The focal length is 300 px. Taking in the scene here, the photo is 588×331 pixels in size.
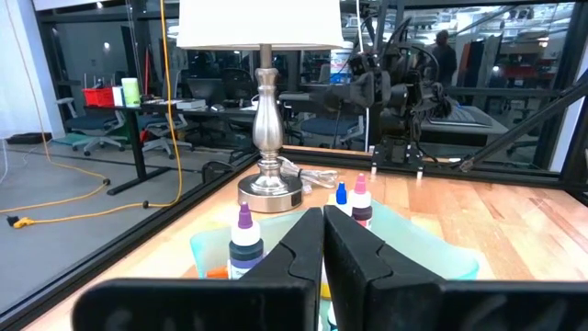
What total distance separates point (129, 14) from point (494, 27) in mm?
3486

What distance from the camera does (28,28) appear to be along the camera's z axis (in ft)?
10.099

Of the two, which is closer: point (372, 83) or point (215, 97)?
point (372, 83)

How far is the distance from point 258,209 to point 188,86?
206.6 cm

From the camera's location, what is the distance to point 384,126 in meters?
0.712

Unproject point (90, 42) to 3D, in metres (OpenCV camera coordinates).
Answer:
(-2.261, -1.380, 3.227)

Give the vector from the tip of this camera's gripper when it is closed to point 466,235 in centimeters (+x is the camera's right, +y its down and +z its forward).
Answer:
(24.9, 8.4, 34.1)

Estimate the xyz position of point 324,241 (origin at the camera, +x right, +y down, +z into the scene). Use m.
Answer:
(0.008, 0.021, 0.088)

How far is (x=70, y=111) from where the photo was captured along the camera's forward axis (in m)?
3.427

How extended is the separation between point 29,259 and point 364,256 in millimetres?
2005

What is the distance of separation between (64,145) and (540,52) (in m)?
4.984

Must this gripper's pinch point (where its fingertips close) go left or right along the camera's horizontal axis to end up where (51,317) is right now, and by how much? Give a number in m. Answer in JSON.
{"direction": "left", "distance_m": 0.257}

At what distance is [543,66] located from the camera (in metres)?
2.685

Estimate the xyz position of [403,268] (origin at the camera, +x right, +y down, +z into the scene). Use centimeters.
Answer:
(2.2, 2.1, 6.1)

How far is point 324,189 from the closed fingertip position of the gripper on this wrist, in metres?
0.511

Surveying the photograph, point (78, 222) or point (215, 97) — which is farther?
point (215, 97)

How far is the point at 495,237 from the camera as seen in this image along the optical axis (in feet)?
1.461

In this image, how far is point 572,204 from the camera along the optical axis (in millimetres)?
554

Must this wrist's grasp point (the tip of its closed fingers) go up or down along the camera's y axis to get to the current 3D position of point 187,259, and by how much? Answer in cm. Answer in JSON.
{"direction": "down", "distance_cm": 10.1}

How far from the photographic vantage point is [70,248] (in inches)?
61.93

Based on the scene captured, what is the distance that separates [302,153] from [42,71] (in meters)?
3.834

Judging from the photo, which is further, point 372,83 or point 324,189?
point 324,189

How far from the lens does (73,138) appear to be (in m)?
3.382

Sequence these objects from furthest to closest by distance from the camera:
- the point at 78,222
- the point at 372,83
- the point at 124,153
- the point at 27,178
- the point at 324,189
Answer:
1. the point at 124,153
2. the point at 27,178
3. the point at 78,222
4. the point at 324,189
5. the point at 372,83

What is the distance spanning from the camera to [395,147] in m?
0.727

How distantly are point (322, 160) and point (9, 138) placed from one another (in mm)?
4031

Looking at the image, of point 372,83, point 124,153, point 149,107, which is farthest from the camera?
point 124,153
